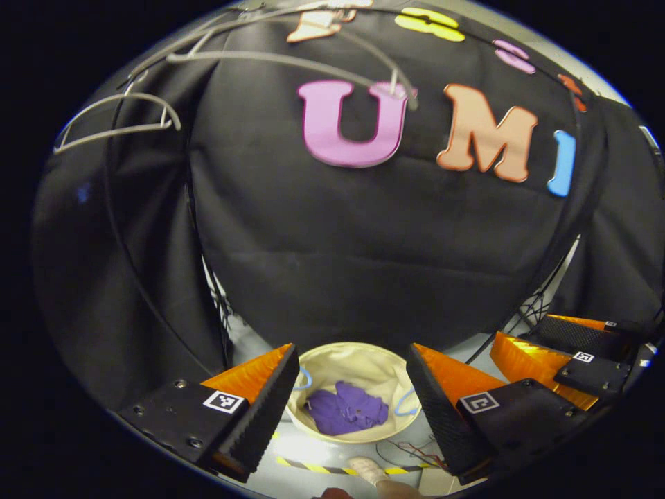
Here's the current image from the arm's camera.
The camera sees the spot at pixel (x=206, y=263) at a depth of 747mm.
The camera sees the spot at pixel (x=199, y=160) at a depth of 556mm.
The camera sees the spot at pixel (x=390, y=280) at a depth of 683mm.
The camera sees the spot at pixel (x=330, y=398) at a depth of 666mm.
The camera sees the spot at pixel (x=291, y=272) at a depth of 697mm.
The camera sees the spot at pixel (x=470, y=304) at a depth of 698mm.
